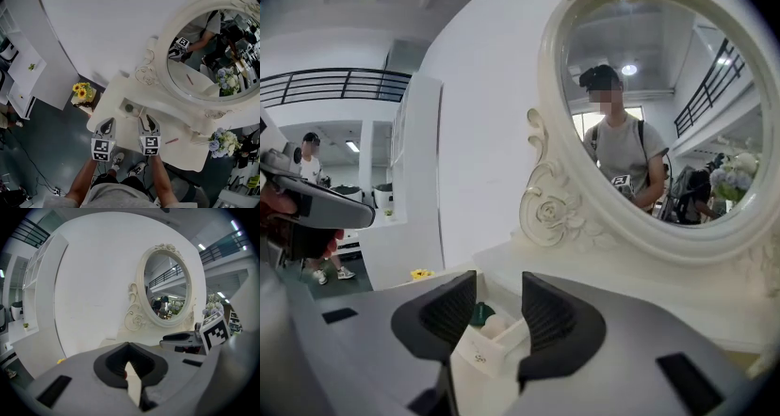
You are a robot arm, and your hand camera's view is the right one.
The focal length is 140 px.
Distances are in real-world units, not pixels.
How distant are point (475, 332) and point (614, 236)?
25.4 centimetres

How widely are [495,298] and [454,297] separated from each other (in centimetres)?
22.8

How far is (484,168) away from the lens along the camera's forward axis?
55.3 cm

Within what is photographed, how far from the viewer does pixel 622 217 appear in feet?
0.684

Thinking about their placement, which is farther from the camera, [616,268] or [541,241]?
[541,241]

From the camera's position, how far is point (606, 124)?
9.07 inches

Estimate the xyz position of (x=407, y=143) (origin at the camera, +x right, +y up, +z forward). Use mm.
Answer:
(-749, 440, 731)

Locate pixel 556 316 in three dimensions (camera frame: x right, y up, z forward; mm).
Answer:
(21, -58, 66)

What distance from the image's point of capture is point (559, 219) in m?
0.279

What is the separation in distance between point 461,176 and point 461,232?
1.043ft

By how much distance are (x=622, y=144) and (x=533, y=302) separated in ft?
0.941

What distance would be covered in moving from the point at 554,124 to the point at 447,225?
87.9cm

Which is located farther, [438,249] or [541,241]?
[438,249]

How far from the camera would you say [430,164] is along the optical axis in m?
0.886

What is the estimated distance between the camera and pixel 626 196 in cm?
21.2

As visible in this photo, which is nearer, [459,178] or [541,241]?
[541,241]

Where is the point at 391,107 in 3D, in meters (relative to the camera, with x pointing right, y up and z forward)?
(-2.191, 1.793, 1.550)

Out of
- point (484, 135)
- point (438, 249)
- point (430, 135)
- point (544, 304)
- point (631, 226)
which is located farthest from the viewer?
point (438, 249)

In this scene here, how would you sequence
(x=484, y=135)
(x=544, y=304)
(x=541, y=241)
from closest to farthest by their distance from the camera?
(x=544, y=304), (x=541, y=241), (x=484, y=135)

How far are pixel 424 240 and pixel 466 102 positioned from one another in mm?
956

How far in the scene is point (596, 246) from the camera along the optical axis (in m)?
0.249

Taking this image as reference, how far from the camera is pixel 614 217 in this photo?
0.711 ft

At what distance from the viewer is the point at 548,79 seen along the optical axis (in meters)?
0.242
